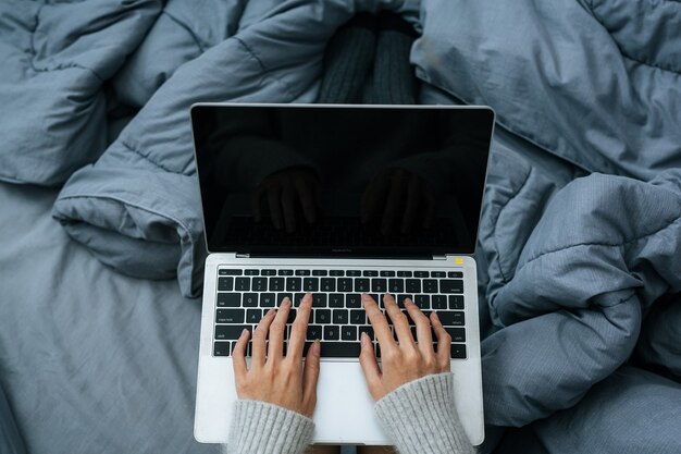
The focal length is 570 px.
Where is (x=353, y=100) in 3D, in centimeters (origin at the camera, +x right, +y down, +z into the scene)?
(2, -23, 102)

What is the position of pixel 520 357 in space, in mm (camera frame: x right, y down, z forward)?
(236, 171, 745)

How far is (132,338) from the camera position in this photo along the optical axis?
90 centimetres

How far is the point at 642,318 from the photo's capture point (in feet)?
2.62

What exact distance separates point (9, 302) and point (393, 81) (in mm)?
728

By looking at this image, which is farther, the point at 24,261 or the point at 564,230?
the point at 24,261

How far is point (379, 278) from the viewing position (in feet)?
2.60

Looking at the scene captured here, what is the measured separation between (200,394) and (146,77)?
1.85ft

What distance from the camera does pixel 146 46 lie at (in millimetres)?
1013

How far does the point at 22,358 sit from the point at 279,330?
42cm

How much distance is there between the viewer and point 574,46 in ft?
2.97

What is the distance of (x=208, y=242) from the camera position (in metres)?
0.78

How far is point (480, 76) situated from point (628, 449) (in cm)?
58

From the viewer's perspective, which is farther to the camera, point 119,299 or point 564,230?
point 119,299

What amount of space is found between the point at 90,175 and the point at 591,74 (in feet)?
2.66

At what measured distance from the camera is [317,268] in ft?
2.62

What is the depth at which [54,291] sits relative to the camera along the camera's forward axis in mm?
904

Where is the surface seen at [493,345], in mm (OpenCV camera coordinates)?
(213, 165, 793)

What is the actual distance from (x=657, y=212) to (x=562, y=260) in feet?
0.45

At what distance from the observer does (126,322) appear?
904mm

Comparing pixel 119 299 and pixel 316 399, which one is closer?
pixel 316 399
